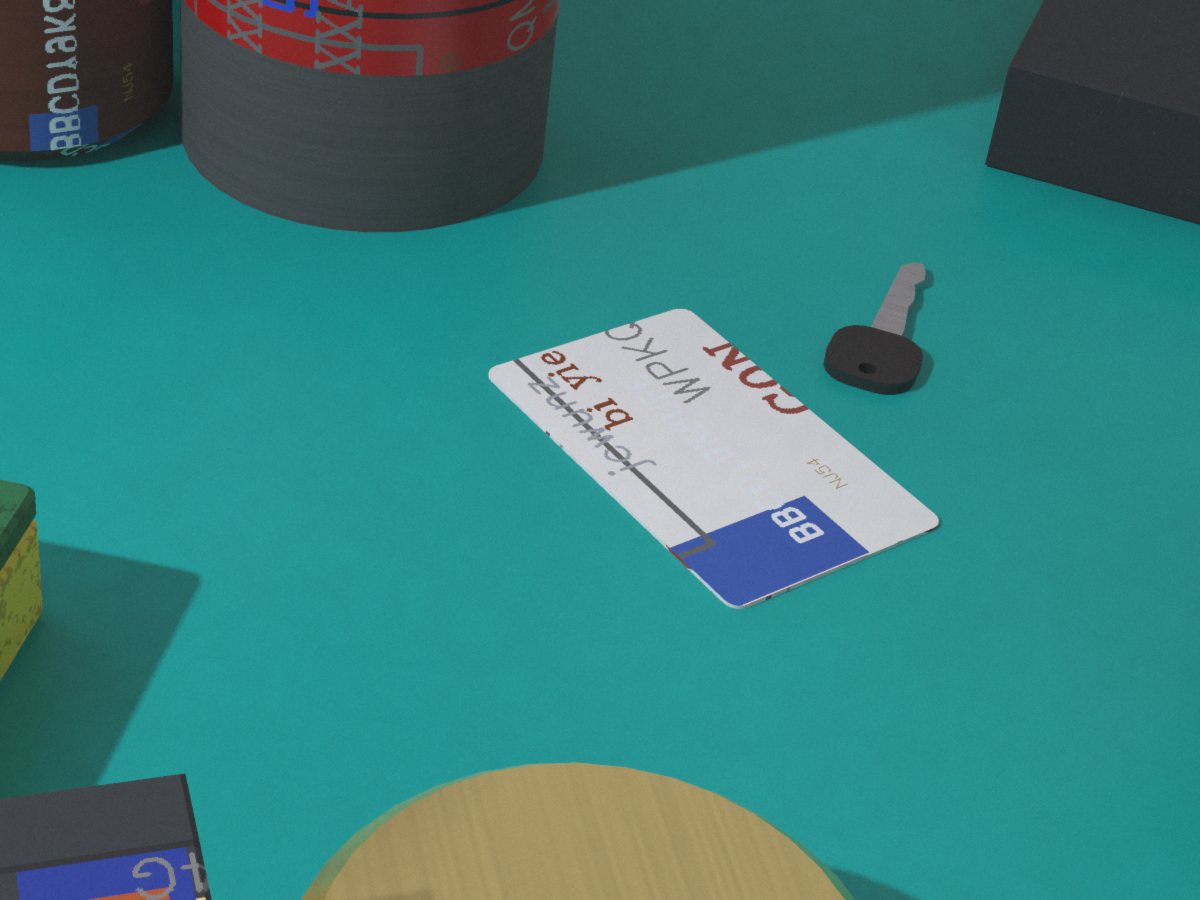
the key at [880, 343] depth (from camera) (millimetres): 477
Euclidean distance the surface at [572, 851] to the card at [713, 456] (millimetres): 148
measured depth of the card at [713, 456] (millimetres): 441
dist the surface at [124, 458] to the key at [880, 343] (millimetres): 166
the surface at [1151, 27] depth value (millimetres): 560
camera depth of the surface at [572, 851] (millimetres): 307
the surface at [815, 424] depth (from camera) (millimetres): 454
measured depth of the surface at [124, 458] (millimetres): 421
